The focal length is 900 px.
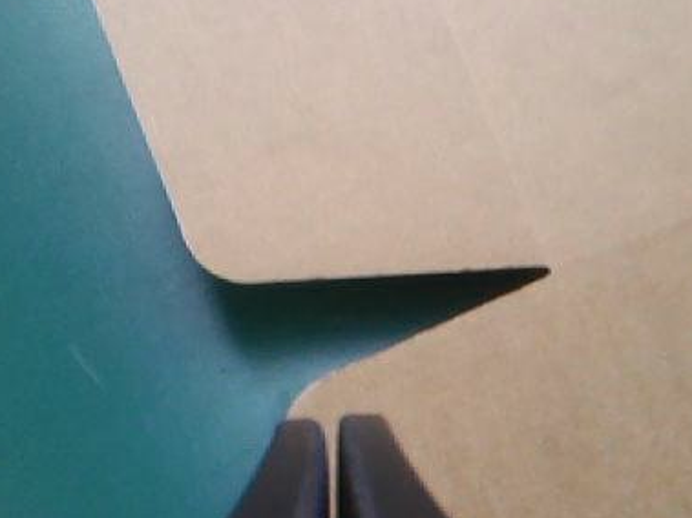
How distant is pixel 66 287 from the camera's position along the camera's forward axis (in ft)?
1.00

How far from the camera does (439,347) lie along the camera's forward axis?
0.23 meters

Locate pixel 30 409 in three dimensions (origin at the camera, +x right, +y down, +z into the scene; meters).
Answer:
(-0.101, 0.048, 0.289)

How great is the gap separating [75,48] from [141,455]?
0.15 m

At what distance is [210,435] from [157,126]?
99 millimetres

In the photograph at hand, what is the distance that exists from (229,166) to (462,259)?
0.224 ft

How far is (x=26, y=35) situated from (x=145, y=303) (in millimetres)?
117

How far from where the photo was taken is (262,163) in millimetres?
246

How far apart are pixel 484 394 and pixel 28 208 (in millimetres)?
178

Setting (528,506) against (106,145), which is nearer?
(528,506)

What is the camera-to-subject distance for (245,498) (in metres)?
0.10

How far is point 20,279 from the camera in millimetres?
305

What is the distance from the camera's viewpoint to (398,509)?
9.1cm

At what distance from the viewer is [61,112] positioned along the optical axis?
32.7 cm

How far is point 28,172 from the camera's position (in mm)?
319

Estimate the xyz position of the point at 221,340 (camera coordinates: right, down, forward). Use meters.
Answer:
(-0.041, 0.027, 0.295)

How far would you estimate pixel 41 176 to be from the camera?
0.32 meters

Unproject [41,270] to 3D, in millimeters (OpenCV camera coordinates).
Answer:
(-104, 4, 306)

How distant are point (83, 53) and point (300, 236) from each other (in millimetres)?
145
